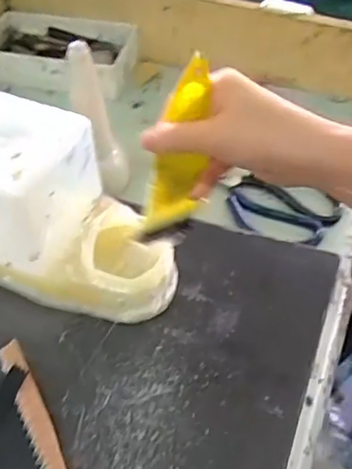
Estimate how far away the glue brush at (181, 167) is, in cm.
39.3
